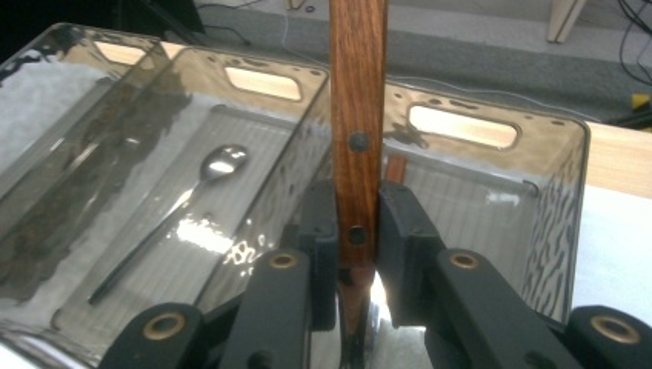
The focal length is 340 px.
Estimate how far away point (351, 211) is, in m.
0.08
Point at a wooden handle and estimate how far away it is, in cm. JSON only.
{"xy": [359, 16], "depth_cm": 7.6}
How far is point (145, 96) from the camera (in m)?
0.33
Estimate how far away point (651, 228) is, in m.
0.25
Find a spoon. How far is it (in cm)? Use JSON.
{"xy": [225, 159], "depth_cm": 33.1}
